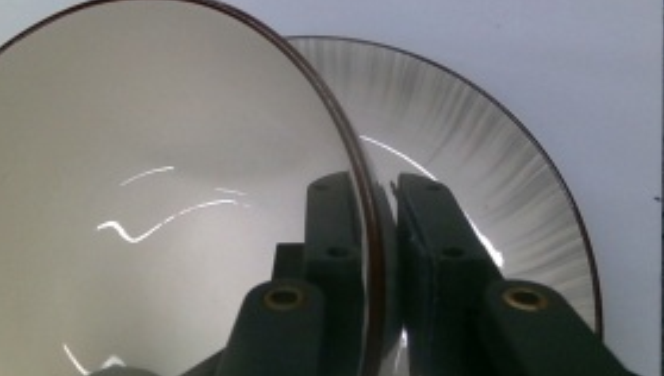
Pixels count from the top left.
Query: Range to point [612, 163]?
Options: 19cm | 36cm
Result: 19cm
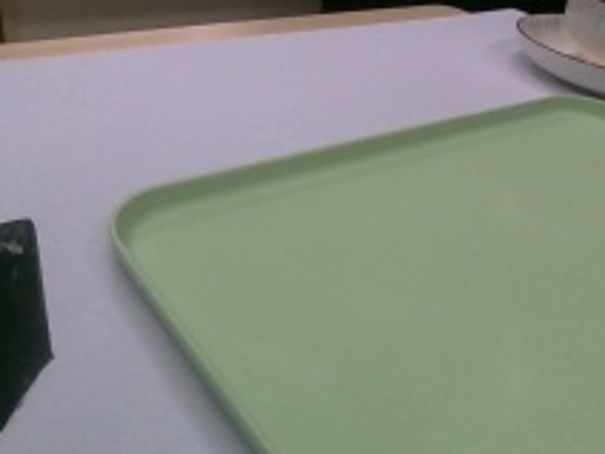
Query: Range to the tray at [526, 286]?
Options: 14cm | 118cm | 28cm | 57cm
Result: 28cm
